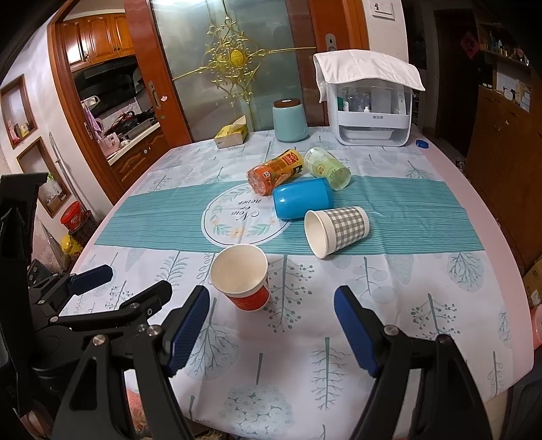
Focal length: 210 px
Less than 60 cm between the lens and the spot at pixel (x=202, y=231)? yes
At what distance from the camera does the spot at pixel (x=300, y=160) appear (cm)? 44.8 cm
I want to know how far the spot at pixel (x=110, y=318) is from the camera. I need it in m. 0.086 m
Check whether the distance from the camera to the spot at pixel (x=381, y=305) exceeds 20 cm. yes
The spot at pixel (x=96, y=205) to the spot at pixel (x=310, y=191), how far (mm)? 1729 mm
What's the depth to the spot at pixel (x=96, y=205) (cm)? 122.2 cm
